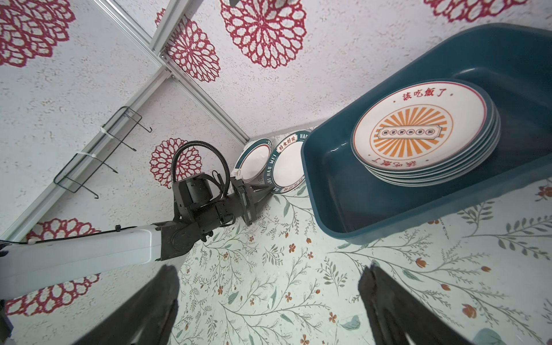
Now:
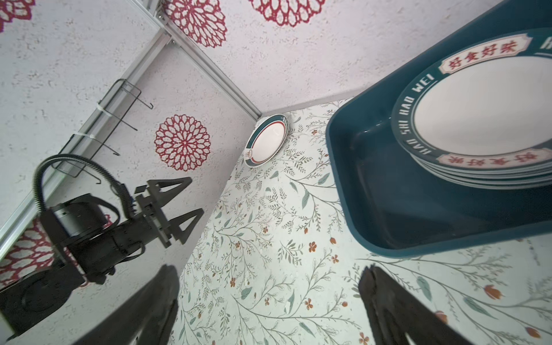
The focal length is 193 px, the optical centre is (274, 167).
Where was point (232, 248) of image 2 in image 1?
[220, 259]
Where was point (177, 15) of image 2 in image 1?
[177, 55]
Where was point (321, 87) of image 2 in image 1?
[300, 116]
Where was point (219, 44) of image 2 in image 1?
[213, 79]
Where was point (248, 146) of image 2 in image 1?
[237, 166]
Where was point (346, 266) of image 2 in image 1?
[319, 259]
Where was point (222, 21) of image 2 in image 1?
[216, 61]
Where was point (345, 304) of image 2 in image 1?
[318, 291]
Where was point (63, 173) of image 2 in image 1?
[64, 189]
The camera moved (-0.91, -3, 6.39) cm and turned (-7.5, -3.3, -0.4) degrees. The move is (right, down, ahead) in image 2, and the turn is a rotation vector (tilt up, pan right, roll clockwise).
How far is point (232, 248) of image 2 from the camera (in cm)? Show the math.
Match in image 1: (220, 259)
Lens distortion: small, but non-square pixels can throw off triangulation
Depth ≈ 47.8 cm
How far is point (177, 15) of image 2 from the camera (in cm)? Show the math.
Match in image 1: (177, 55)
Lens distortion: small, but non-square pixels can throw off triangulation
Depth ≈ 52.9 cm
